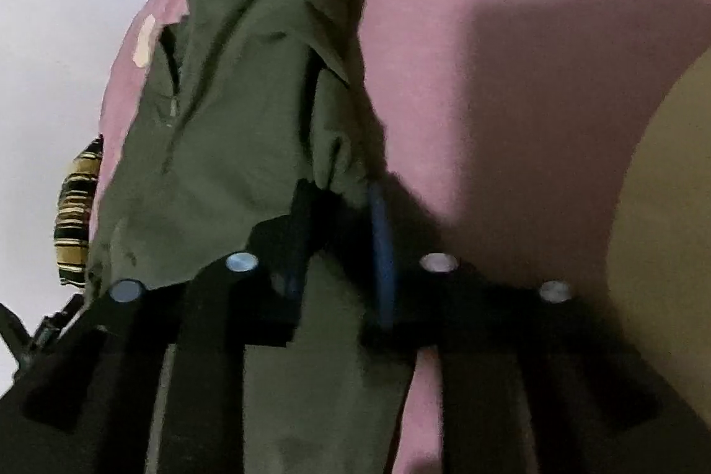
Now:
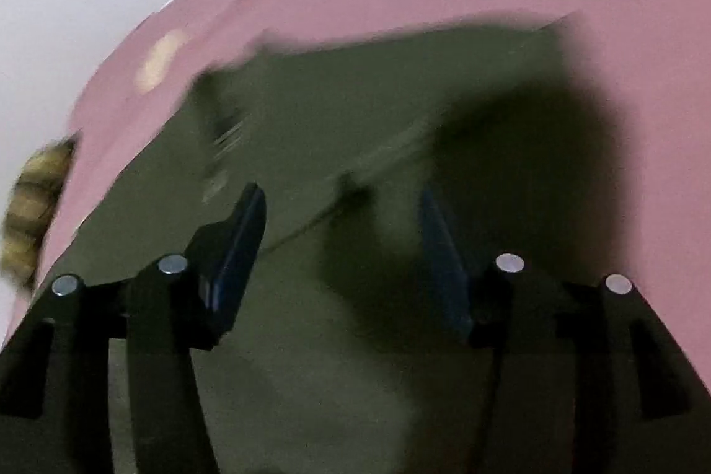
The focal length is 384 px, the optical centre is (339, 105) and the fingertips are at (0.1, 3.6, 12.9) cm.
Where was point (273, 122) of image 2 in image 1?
[195, 44]
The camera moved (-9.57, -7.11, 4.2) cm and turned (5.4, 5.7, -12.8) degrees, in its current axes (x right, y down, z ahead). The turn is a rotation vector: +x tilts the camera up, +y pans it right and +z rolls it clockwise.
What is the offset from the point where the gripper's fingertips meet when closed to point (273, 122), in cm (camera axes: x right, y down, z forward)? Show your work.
Same point in image 1: (195, 44)
Lens distortion: small
Corrected for the turn = (195, 44) rotated by (-5.4, -5.7, 12.8) degrees = (166, 43)
Shift in x = 166 − 273 = -107 px
Pixels from centre = 166 − 339 = -173 px
Depth = (focal length × move right − pixels from centre × move ahead) / shift = (384 × (-9.57) − (-173) × 4.2) / (-107) = (-3674.88 − (-726.6)) / (-107) = -2948.28 / (-107) = 27.6 cm
Right of the camera = (x − centre x) × depth / focal length = (273 − 339) × 27.6 / 384 = -4.7 cm
Down from the camera = (y − centre y) × depth / focal length = (122 − 105) × 27.6 / 384 = 1.2 cm
From the fingertips = (right, down, depth) − fingertips = (-4.7, 1.2, 27.6) − (0.1, 3.6, 12.9) = (-4.8, -2.4, 14.7) cm
Would closing now pinch that exact spot? no
